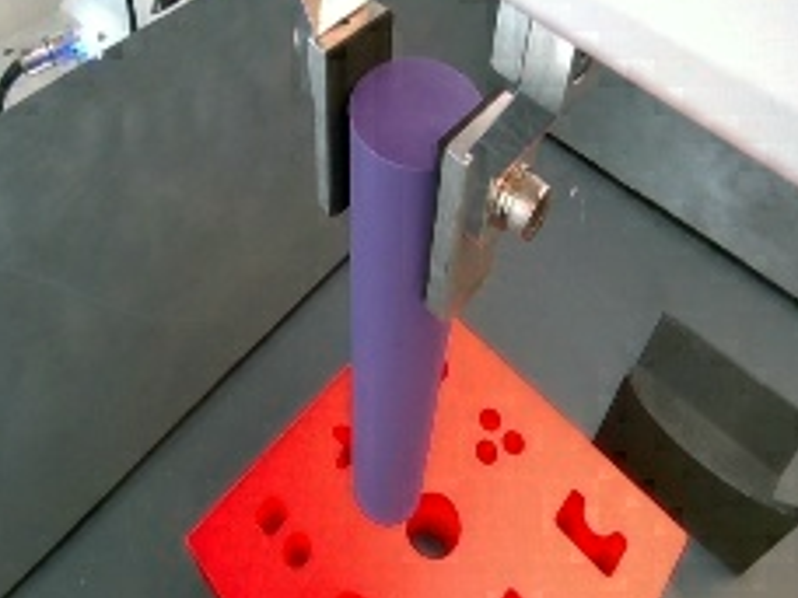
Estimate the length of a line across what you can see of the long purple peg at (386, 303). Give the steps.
Real span ~ 15.5 cm
Edges: (358, 502), (422, 59)
Span in pixels = sqrt((422 - 358)**2 + (502 - 59)**2) = 448 px
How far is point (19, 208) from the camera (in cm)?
37.3
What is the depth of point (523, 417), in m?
0.40
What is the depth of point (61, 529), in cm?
39.5
